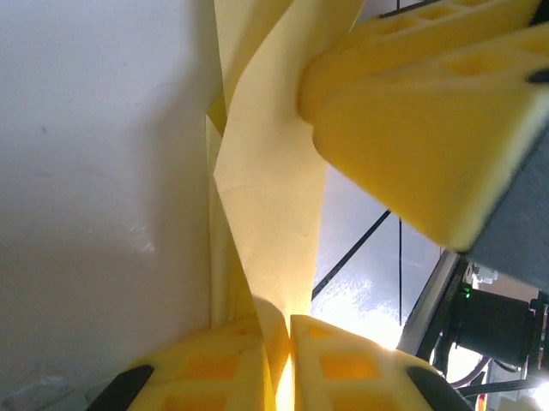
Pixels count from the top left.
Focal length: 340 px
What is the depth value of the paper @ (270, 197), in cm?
around 9.2 cm
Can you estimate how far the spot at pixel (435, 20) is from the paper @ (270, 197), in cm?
around 5.9 cm
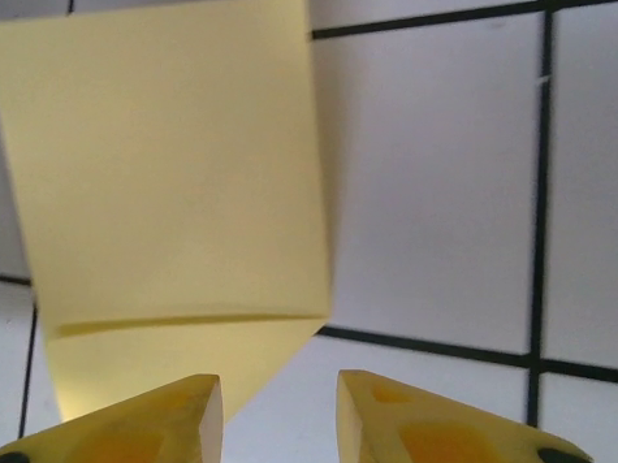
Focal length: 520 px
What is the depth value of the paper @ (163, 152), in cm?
around 16.2 cm
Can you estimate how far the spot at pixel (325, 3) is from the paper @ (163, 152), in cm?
around 7.7 cm
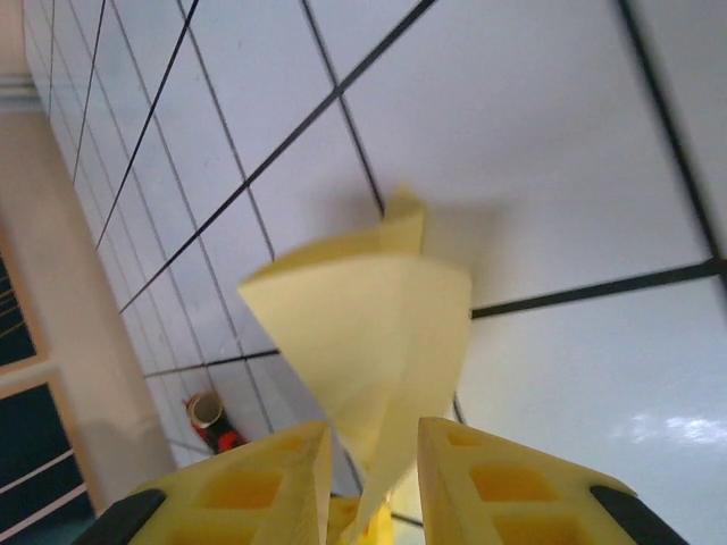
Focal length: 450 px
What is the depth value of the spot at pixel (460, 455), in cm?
around 7.2 cm
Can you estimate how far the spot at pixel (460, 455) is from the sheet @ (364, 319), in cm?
around 10.0 cm
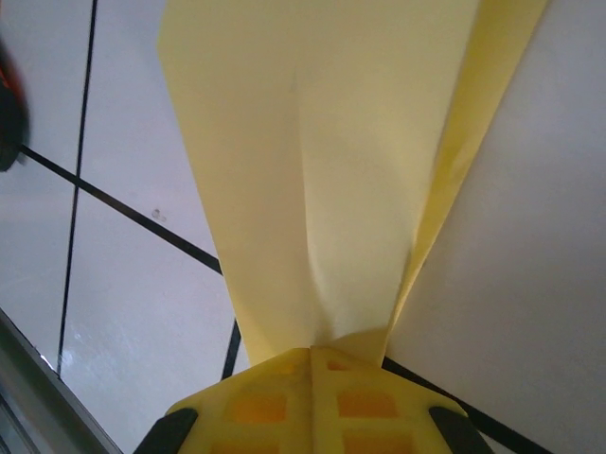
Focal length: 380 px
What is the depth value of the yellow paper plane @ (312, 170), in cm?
around 9.0 cm
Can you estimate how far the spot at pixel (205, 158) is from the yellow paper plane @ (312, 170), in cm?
around 3.8 cm
